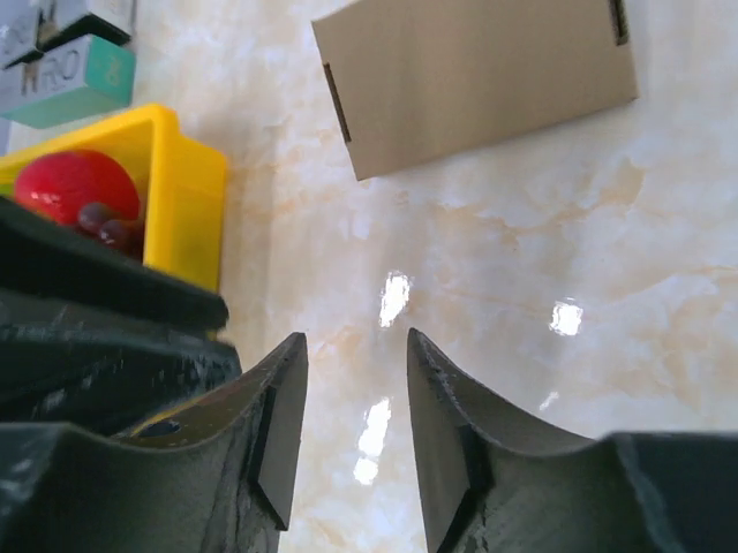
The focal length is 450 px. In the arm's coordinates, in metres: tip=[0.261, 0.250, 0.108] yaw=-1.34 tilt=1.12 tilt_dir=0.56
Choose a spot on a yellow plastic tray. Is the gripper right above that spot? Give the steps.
Yellow plastic tray: pixel (178, 173)
Where the gripper would land: (462, 344)
Gap right in the picture ≈ -0.163 m
Gap up in the picture ≈ 0.105 m
Picture right, in the arm's axes = (cos(yaw), sin(yaw)) = (cos(-1.34), sin(-1.34)) = (0.229, -0.973)
Picture up, in the arm's axes = (-sin(yaw), cos(yaw)) = (0.973, 0.229)
Move = gap right * picture right + gap up * picture up = -0.163 * (0.229, -0.973) + 0.105 * (0.973, 0.229) = (0.065, 0.183) m
Target = tip + move = (0.261, 0.250) + (0.065, 0.183) = (0.326, 0.433) m
Distance to move = sqrt(0.065^2 + 0.183^2) = 0.194 m
Lined up (within 0.02 m)? 0.194 >= 0.02, so no
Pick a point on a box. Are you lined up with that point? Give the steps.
Box: pixel (83, 80)
Where the gripper would land: (462, 344)
Gap right in the picture ≈ -0.307 m
Gap up in the picture ≈ 0.218 m
Picture right, in the arm's axes = (cos(yaw), sin(yaw)) = (cos(-1.34), sin(-1.34)) = (0.229, -0.973)
Picture up, in the arm's axes = (-sin(yaw), cos(yaw)) = (0.973, 0.229)
Move = gap right * picture right + gap up * picture up = -0.307 * (0.229, -0.973) + 0.218 * (0.973, 0.229) = (0.142, 0.349) m
Target = tip + move = (0.261, 0.250) + (0.142, 0.349) = (0.403, 0.599) m
Distance to move = sqrt(0.142^2 + 0.349^2) = 0.377 m
Lined up (within 0.02 m)? 0.377 >= 0.02, so no
